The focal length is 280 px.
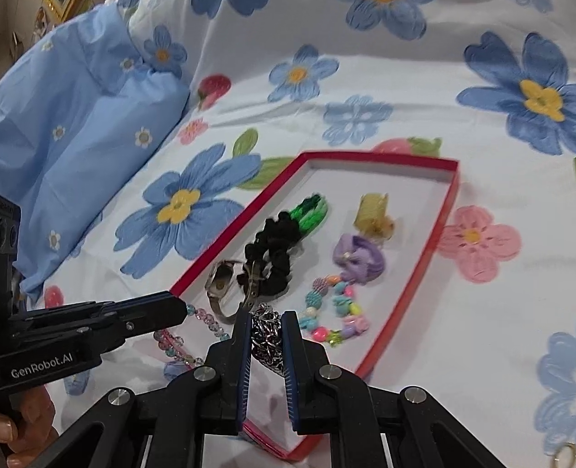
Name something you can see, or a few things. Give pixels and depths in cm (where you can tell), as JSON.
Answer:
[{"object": "blue pillow", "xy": [75, 115], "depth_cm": 57.4}, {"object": "glass bead bracelet", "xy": [184, 344]}, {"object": "gold ring", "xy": [563, 465]}, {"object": "red-rimmed tray", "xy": [431, 225]}, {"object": "silver chain", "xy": [266, 339]}]

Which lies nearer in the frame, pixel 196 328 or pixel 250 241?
pixel 196 328

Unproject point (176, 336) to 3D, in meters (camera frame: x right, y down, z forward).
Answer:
(-0.113, 0.105, 0.259)

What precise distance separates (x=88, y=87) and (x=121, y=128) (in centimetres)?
26.7

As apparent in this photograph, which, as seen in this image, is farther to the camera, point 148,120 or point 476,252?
point 148,120

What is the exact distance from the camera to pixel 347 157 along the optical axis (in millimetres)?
335

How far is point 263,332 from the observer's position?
0.409ft

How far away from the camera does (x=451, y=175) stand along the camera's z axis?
248 mm

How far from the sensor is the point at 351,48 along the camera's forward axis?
40.4 cm

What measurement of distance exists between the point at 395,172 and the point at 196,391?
0.296m

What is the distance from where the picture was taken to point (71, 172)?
1.617 ft

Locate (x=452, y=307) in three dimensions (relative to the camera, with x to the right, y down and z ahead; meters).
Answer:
(0.122, 0.052, 0.177)

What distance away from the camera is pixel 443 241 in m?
0.217

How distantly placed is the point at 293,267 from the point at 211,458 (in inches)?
7.21

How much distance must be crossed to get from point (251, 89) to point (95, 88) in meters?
0.499

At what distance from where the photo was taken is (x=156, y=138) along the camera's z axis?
0.598 meters

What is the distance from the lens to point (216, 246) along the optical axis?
0.310 meters
